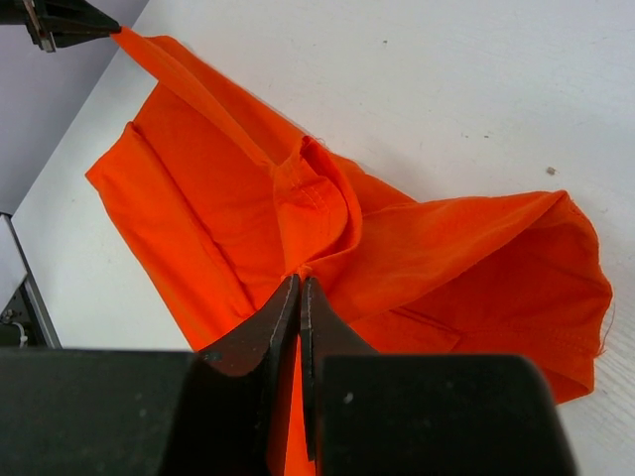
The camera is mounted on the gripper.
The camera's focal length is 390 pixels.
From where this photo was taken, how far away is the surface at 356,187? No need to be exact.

~33 centimeters.

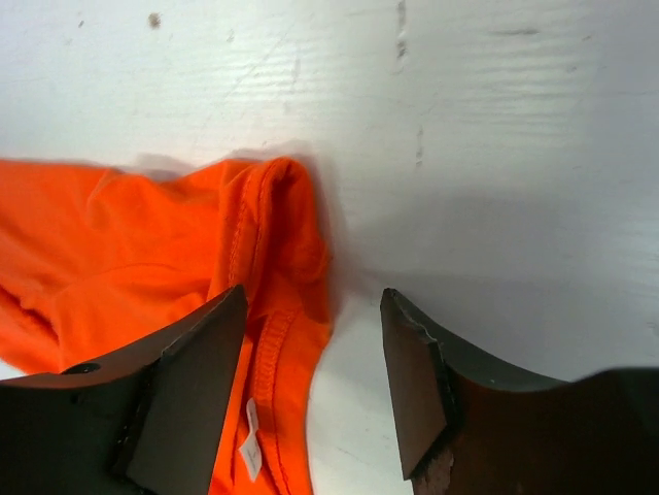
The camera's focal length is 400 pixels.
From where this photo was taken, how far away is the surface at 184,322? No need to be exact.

~11 centimeters.

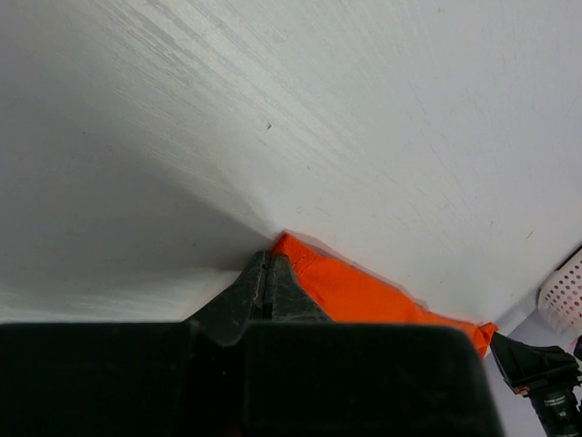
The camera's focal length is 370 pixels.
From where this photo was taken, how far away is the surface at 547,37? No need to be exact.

~17 centimeters.

